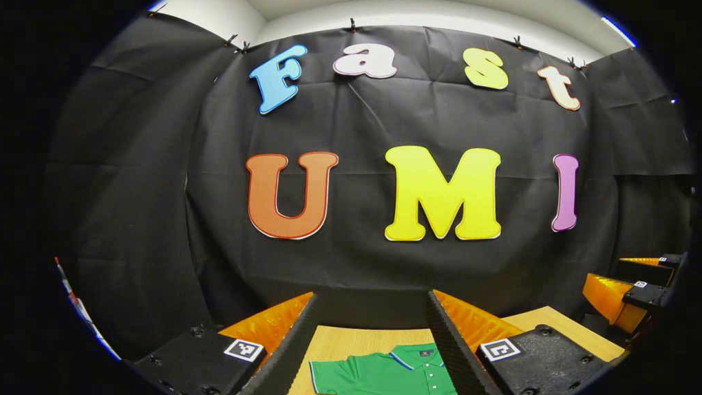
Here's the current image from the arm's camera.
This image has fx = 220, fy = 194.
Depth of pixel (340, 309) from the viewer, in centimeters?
about 58.3 cm
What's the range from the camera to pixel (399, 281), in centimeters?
about 56.3 cm
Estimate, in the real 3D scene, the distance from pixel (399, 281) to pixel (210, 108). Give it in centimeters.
about 99.4 cm
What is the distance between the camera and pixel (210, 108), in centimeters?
about 68.8 cm
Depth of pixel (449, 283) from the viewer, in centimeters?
about 54.1 cm
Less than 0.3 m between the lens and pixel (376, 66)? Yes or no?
no
